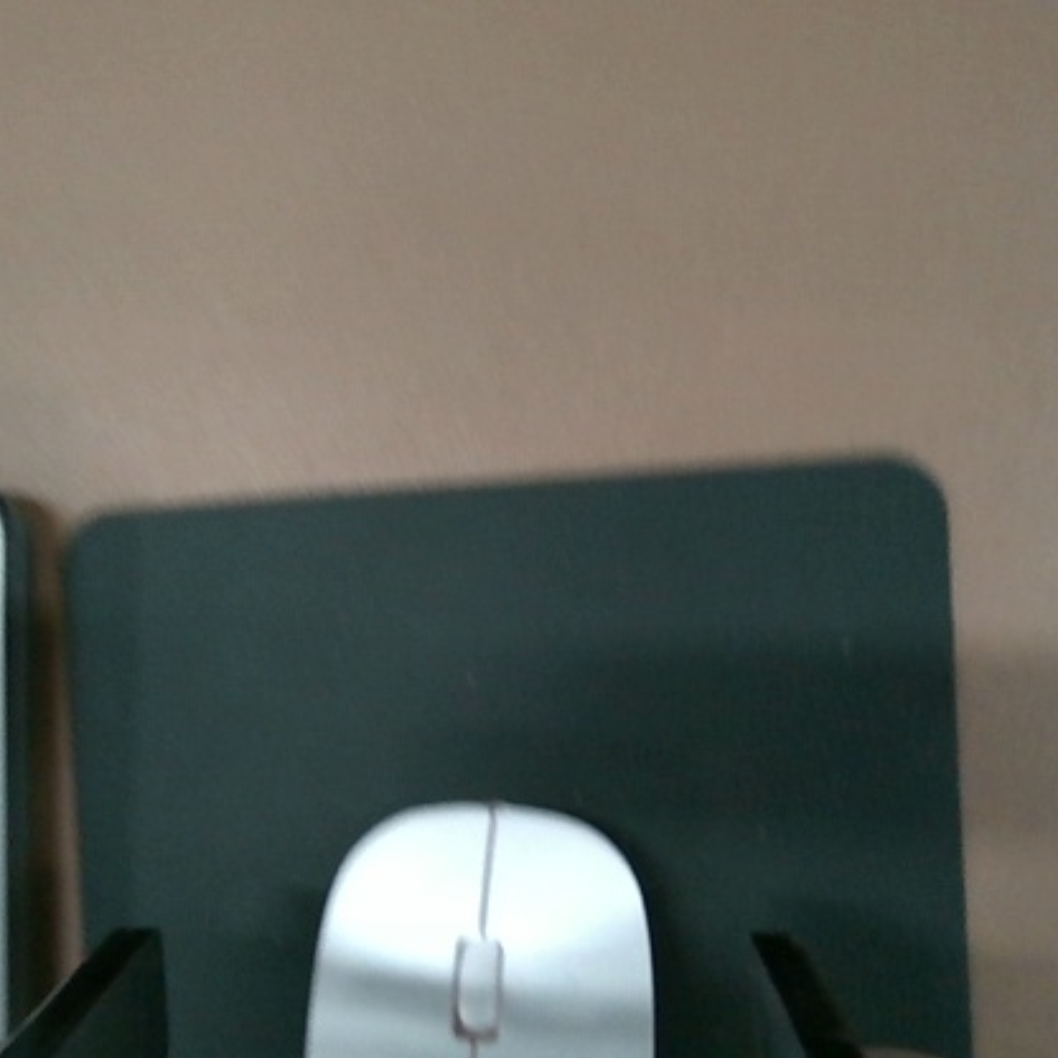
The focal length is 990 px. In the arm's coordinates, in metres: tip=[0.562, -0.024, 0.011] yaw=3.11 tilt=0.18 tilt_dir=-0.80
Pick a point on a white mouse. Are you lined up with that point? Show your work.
White mouse: pixel (487, 1021)
Going straight down, the gripper lands at: (454, 993)
Gap right in the picture ≈ 0.007 m
Gap up in the picture ≈ -0.002 m
Picture right, in the arm's axes = (cos(yaw), sin(yaw)) = (cos(3.11), sin(3.11)) = (-1.000, 0.032)
Picture up, in the arm's axes = (-sin(yaw), cos(yaw)) = (-0.032, -1.000)
Move = gap right × picture right + gap up × picture up = 0.007 × (-1.000, 0.032) + (-0.002) × (-0.032, -1.000) = (-0.007, 0.002) m
New position = tip + move = (0.562, -0.024) + (-0.007, 0.002) = (0.555, -0.022) m
Distance to move = √((-0.007)² + 0.002²) = 0.007 m
Lined up (within 0.02 m)? 0.007 < 0.02, so yes
